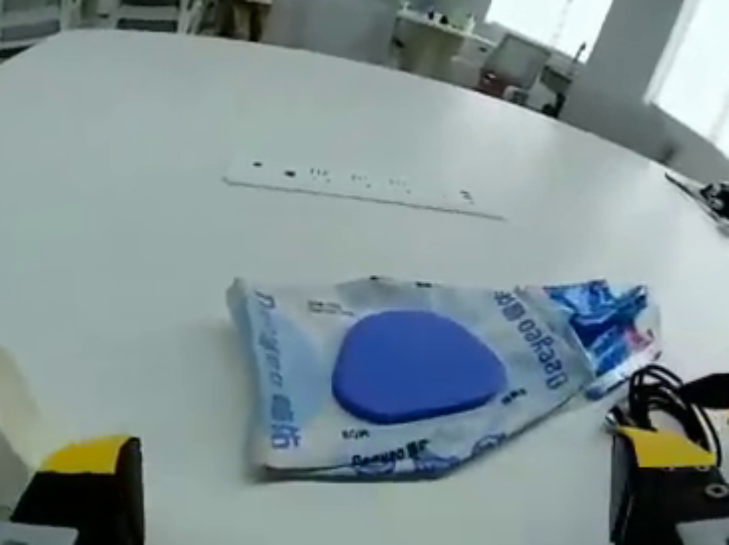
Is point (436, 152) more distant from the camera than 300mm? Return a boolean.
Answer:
true
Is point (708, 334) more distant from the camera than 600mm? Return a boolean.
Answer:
false
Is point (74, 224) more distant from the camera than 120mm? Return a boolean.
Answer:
true
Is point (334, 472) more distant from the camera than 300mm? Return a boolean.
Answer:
false
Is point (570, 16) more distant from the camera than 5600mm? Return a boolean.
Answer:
false
